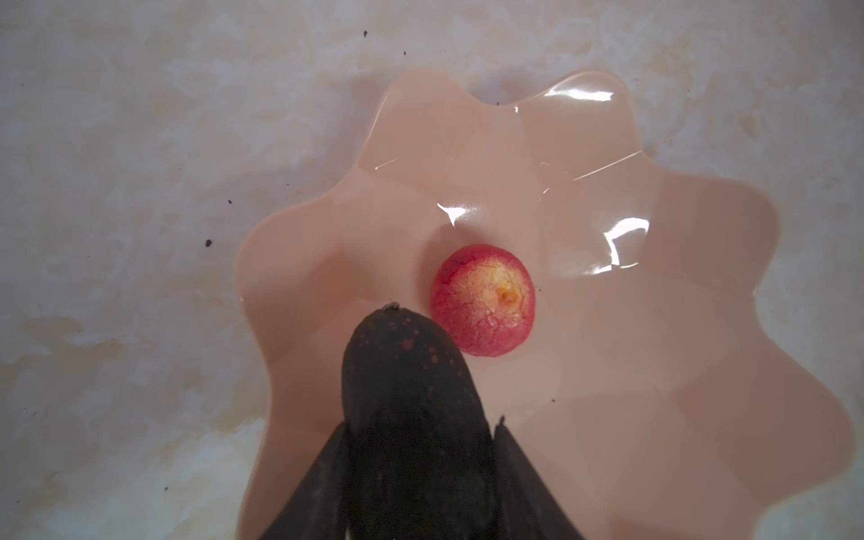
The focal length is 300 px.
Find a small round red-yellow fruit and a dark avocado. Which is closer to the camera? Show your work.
Small round red-yellow fruit: at (482, 300), depth ≈ 13.6 cm
Dark avocado: at (406, 383), depth ≈ 8.2 cm
Depths: 8.2 < 13.6
Answer: dark avocado
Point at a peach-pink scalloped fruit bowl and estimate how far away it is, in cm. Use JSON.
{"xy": [700, 327], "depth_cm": 15.6}
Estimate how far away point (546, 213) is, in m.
0.18
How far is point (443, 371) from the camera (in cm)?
8.8
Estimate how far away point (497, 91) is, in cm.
21.9
